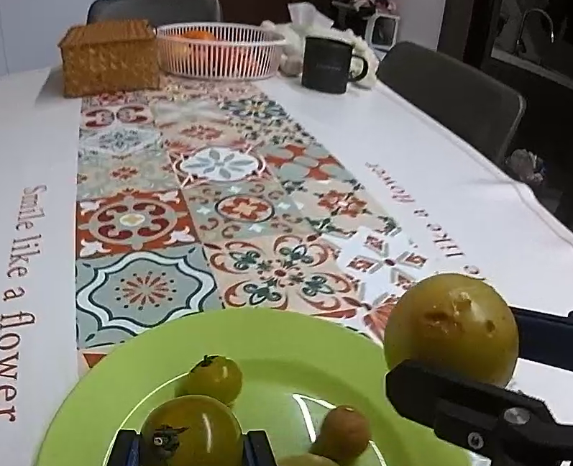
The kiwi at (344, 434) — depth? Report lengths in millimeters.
It's about 195 millimeters away.
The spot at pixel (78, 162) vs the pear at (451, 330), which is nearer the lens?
The pear at (451, 330) sits closer.
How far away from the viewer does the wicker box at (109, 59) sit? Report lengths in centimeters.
About 62.4 centimeters.
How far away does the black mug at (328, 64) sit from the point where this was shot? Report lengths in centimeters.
Estimated at 74.4 centimeters.
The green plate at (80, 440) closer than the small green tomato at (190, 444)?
no
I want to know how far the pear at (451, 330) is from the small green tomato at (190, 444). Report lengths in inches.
3.1 inches
